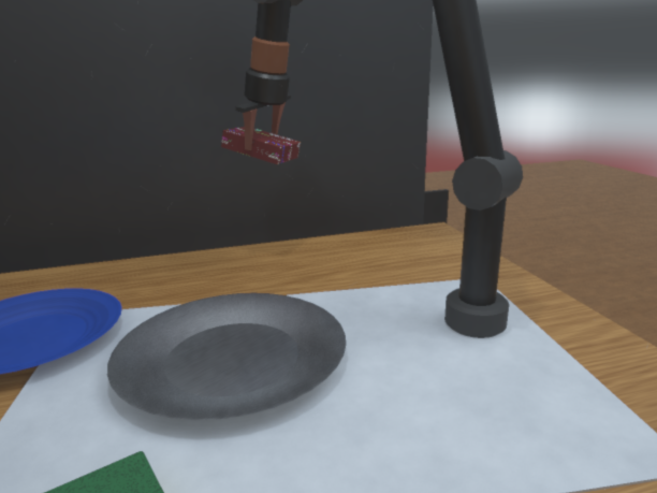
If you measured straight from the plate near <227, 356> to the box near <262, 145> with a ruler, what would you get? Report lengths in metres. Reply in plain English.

Looks like 0.308 meters.

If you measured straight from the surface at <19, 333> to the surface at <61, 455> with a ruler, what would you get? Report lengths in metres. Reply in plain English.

Looks like 0.245 meters.

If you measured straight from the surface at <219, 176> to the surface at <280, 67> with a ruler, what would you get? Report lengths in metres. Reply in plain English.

Looks like 0.325 meters.

